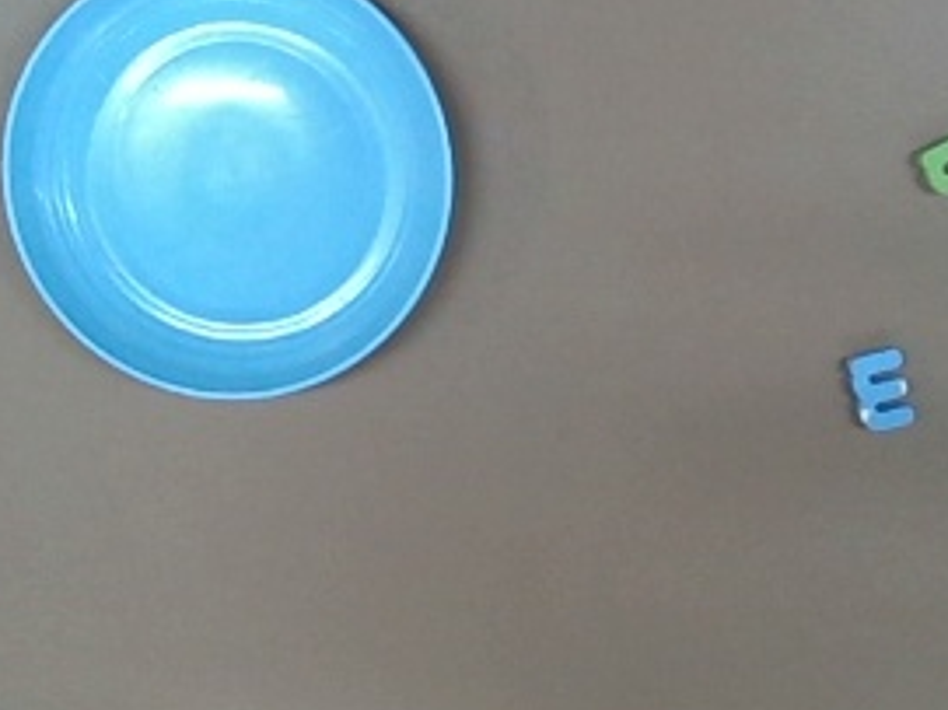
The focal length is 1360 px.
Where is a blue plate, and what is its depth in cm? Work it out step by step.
Pixel: (225, 134)
Edges: (5, 173), (453, 173)
Size in the image = 453 − 5 = 448 px
Actual size ≈ 20.0 cm
Depth = focal length × actual size ÷ size in the image = 1360 × 20.0 ÷ 448 = 60.7 cm
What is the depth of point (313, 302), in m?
0.62
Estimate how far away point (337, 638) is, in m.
0.65
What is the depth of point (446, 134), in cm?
59.2
